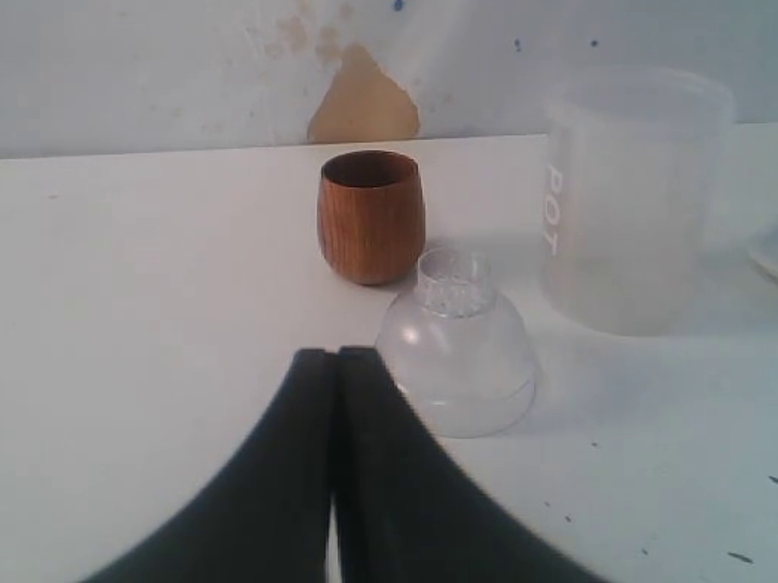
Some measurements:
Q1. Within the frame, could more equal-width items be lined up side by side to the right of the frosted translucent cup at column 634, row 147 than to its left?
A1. No.

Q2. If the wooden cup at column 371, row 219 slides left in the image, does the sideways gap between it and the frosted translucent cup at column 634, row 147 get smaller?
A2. No.

